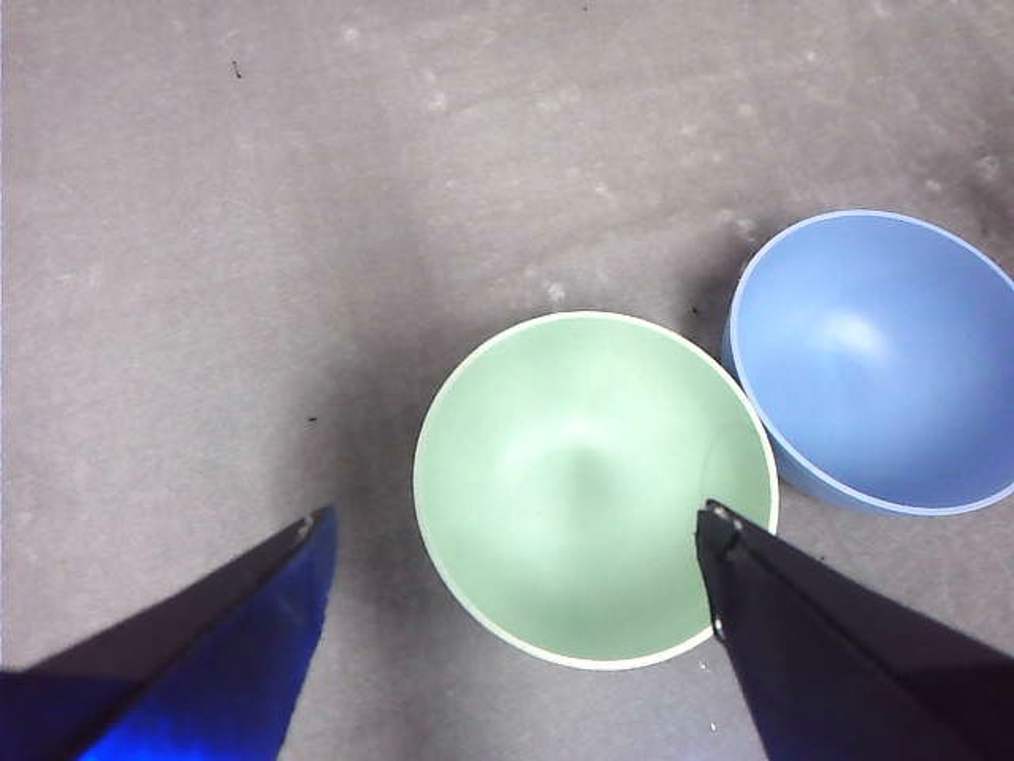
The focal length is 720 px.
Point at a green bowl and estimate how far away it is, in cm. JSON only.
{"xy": [594, 484], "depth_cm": 36.4}
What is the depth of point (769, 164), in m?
0.462
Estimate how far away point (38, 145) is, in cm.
45.3
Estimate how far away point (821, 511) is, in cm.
37.3
